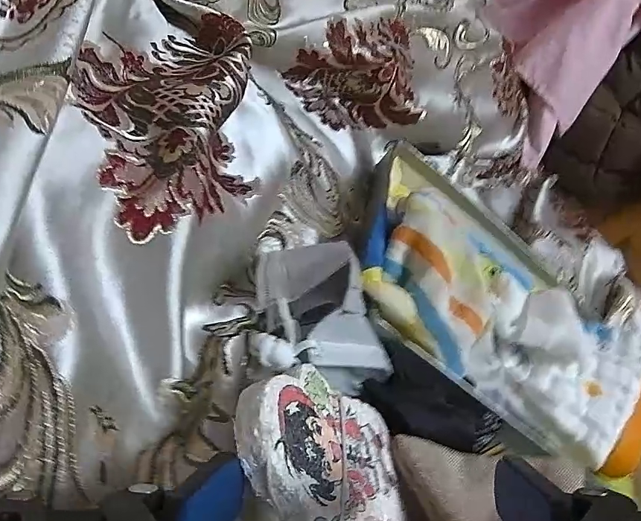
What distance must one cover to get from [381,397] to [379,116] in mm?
329

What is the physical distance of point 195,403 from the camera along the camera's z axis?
0.19 meters

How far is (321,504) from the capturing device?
0.15 metres

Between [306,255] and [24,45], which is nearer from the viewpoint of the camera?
[24,45]

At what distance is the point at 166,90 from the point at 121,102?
0.02 metres

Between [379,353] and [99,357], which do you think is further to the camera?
[379,353]

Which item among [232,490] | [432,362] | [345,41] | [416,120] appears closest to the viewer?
[232,490]

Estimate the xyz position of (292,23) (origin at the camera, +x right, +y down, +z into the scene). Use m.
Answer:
(-0.026, -0.198, 0.434)

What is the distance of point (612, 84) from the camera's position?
791 millimetres

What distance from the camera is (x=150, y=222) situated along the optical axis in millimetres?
210

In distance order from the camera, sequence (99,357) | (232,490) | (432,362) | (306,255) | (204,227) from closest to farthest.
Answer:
1. (232,490)
2. (99,357)
3. (204,227)
4. (306,255)
5. (432,362)

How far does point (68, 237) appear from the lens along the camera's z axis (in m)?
0.18

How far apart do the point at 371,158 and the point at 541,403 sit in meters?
0.26

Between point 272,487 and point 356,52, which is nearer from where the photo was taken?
point 272,487

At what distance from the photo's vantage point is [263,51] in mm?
419

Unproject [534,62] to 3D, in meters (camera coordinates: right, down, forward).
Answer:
(0.307, -0.302, 0.749)

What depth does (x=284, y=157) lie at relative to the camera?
0.36 meters

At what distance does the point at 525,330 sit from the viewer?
37.0cm

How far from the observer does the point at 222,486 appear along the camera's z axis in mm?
124

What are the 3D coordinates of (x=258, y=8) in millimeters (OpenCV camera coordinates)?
(-52, -201, 409)

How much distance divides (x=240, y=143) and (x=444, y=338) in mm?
169

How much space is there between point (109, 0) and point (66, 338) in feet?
0.80

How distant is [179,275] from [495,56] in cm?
56.9
